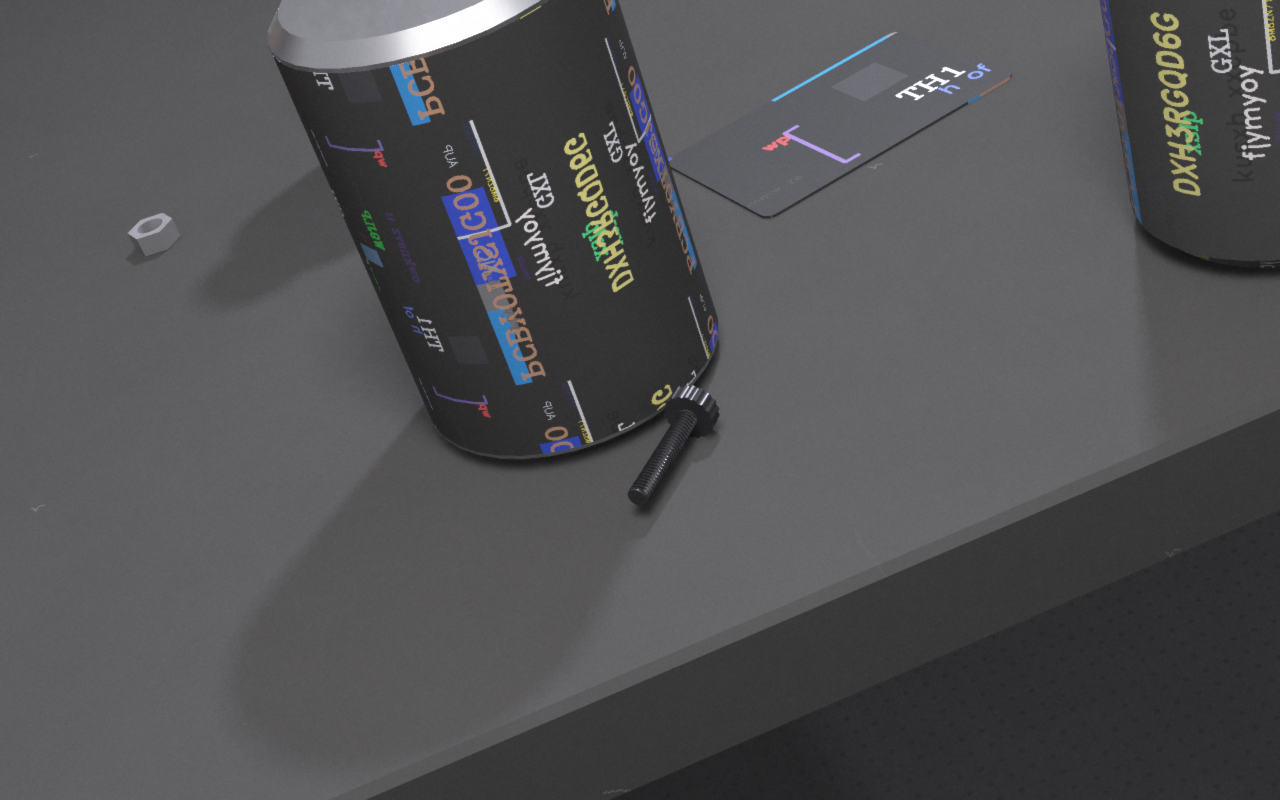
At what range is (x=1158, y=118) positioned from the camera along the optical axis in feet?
1.306

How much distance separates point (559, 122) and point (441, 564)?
10.1 cm

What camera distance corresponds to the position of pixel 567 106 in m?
0.383

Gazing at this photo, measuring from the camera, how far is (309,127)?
0.394 meters

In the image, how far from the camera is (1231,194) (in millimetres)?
397

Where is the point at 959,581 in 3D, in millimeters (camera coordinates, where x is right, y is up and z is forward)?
(65, -37, 375)

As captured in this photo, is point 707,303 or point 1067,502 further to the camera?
point 707,303

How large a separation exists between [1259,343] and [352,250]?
0.866 ft

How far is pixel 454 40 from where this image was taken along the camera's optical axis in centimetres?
36.6

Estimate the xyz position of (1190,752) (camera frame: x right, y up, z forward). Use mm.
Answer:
(447, -286, 1507)

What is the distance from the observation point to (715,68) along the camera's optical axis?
0.571m

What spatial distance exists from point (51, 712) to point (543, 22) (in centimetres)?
18.4

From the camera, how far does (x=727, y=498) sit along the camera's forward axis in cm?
40.0

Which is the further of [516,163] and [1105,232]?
[1105,232]

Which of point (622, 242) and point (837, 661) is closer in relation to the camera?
point (837, 661)

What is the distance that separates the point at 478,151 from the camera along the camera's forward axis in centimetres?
37.9

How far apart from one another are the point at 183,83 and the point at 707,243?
0.283 meters
